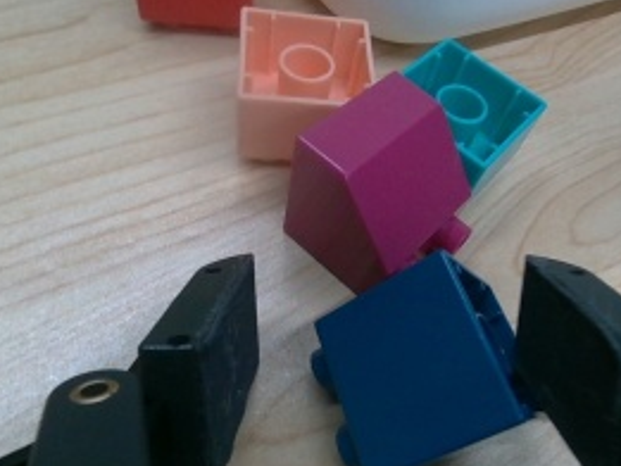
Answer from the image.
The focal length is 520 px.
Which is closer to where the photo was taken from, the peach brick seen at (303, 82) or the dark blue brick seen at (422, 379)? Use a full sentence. Of the peach brick seen at (303, 82) and the dark blue brick seen at (422, 379), the shallower in depth is the dark blue brick.
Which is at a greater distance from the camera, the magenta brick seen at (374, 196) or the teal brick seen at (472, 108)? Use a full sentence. When the magenta brick seen at (374, 196) and the teal brick seen at (472, 108) are compared by camera distance, the farther is the teal brick.
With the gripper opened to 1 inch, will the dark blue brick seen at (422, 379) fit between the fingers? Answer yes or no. no
